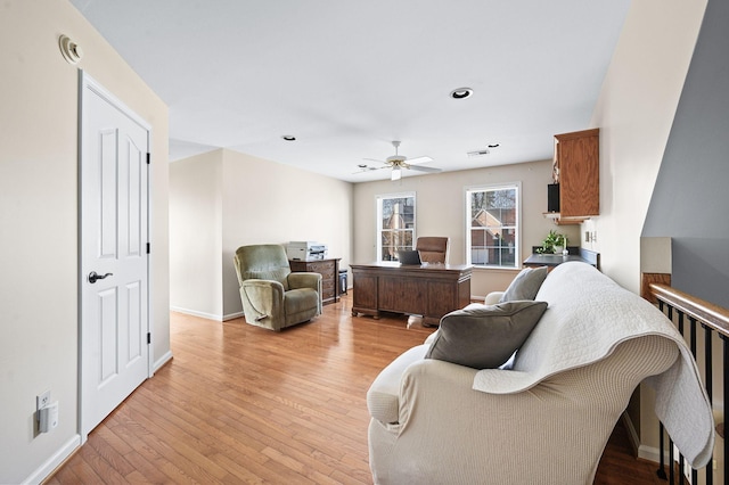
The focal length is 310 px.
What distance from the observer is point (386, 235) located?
7066mm

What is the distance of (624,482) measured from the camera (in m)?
1.51

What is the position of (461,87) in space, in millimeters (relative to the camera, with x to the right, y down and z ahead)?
(860, -1373, 2719)

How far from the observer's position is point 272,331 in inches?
156

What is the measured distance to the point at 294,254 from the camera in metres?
5.31

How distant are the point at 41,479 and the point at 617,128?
3.95 metres

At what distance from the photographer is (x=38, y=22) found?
1570 millimetres

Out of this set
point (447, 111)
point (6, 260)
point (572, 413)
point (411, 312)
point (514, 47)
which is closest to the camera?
point (572, 413)

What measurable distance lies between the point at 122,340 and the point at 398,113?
3.18 m

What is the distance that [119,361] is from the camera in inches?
88.4

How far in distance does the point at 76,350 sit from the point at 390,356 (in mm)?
2392

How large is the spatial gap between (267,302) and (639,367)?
3.63 m

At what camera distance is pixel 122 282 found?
2291 millimetres

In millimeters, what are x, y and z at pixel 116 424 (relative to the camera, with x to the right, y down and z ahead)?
(-1628, 1194, 2023)

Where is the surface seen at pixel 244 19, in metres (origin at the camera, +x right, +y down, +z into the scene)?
(-0.74, -1.37, 1.89)

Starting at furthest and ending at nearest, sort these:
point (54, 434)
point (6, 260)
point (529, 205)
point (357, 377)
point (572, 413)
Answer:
1. point (529, 205)
2. point (357, 377)
3. point (54, 434)
4. point (6, 260)
5. point (572, 413)

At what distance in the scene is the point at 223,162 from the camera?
14.8 ft

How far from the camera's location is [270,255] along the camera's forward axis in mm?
4680

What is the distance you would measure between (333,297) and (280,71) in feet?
13.0

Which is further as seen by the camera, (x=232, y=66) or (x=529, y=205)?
(x=529, y=205)

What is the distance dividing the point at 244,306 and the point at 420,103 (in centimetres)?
333

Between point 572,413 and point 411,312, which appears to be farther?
point 411,312

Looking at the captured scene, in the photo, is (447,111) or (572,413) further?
(447,111)
